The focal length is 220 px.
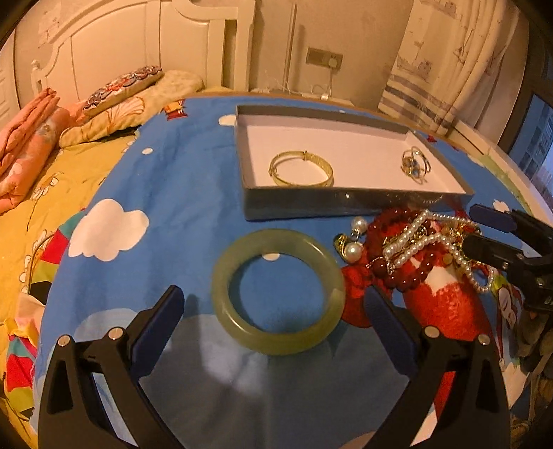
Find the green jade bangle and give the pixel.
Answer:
[277,292]

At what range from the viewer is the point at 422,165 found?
25.1cm

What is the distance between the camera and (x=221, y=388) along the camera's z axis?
0.287 feet

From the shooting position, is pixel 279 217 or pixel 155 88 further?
pixel 155 88

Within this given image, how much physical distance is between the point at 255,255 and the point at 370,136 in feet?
0.900

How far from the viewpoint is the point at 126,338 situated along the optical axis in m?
0.060

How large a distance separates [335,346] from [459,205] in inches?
9.49

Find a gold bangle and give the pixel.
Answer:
[301,169]

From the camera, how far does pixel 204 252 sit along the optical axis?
0.141 meters

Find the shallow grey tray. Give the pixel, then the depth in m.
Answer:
(310, 206), 0.160 m

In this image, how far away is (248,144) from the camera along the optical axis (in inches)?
9.16

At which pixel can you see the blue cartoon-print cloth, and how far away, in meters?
(176, 178), 0.186 meters

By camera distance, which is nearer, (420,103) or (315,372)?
(315,372)

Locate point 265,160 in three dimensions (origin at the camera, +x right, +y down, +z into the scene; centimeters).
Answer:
(-1.1, -6.4, 21.4)

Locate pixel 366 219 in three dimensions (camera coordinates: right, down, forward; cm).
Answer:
(7.8, -0.5, 18.0)

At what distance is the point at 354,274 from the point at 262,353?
8.4cm

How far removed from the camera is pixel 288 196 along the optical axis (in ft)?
0.488

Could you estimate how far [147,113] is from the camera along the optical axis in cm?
55.3

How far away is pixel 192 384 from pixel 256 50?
114.5 cm

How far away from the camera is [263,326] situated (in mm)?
114

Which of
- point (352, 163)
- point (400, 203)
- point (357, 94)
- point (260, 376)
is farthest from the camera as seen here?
point (357, 94)
